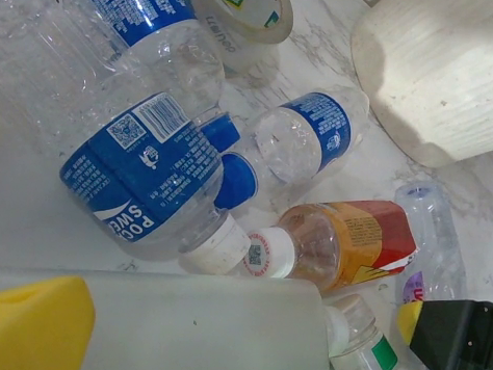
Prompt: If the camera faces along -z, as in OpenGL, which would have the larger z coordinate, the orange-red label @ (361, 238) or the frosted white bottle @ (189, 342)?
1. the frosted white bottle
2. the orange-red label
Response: 1.

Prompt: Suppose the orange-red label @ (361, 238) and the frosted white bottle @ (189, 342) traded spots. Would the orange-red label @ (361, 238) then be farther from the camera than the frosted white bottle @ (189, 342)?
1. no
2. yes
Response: 1.

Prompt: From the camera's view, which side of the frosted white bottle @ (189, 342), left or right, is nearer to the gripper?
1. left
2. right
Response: 2.

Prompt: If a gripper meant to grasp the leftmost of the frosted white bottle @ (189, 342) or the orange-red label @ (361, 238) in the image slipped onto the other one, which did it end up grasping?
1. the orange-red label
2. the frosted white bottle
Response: 1.

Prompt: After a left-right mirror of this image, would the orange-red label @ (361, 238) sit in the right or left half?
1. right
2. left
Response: 2.

